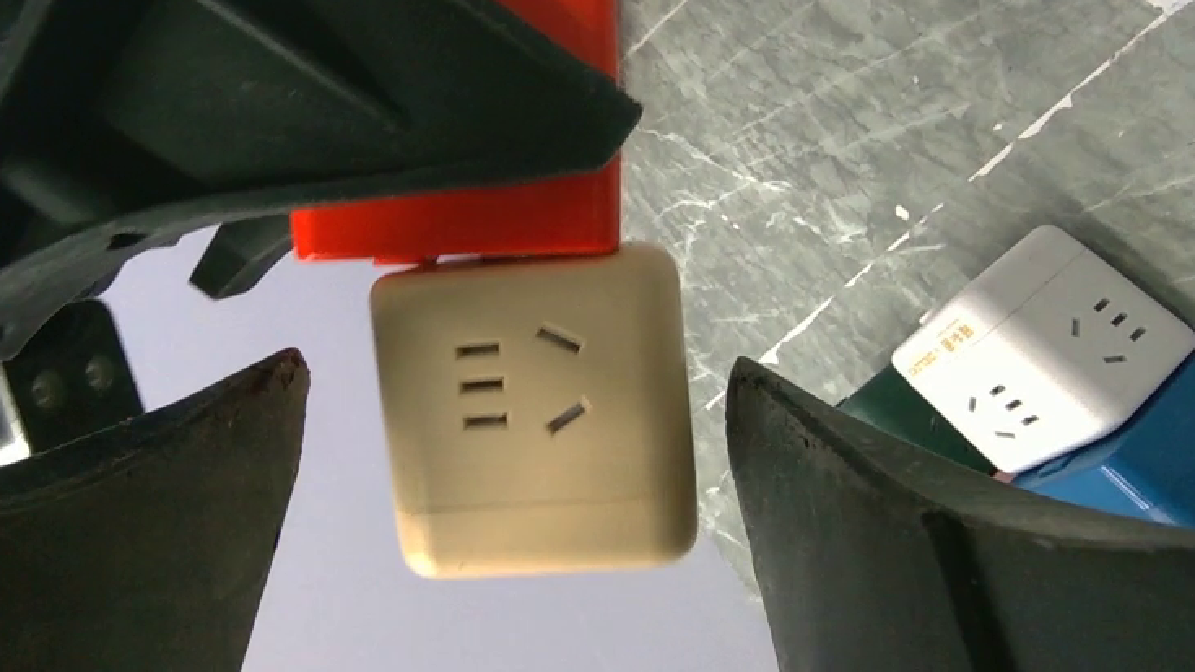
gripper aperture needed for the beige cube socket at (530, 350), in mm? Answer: Just about 55 mm.
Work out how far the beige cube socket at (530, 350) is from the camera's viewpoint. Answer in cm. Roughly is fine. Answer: That's 12 cm.
